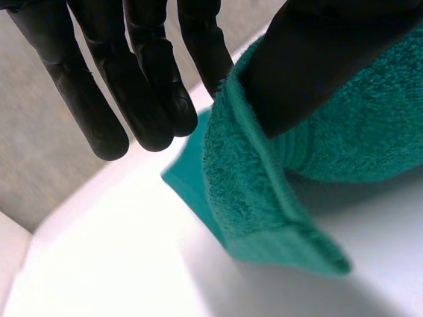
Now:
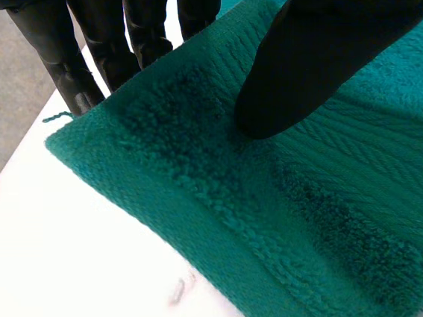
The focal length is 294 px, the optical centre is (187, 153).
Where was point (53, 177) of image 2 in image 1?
[101, 234]
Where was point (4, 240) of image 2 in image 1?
[41, 278]
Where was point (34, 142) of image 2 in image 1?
[92, 192]
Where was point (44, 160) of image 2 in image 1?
[97, 214]
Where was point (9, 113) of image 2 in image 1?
[79, 161]
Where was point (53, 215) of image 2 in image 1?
[92, 270]
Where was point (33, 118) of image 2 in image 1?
[97, 169]
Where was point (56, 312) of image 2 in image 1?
out of view
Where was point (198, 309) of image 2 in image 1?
out of view
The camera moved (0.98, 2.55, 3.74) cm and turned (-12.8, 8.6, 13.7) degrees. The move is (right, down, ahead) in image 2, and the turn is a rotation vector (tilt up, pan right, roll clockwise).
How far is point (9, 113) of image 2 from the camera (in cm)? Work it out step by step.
Match in image 1: (79, 161)
Lens distortion: small
Without the rotation = (79, 161) rotated by (12.8, -8.6, -13.7) degrees = (22, 127)
Disparity in y = 127 − 113 = 14 px
Pixels from centre = 127 − 153 = -26 px
Depth = (focal length × move down − pixels from centre × move ahead) ÷ disparity = (294 × 2.55 − (-26) × 3.74) ÷ 14 = (749.7 − (-97.24)) ÷ 14 = 846.94 ÷ 14 = 60.5 cm
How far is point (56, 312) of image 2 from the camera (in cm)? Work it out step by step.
Match in image 1: out of view, so can't triangulate
Estimated depth ≈ 25.9 cm
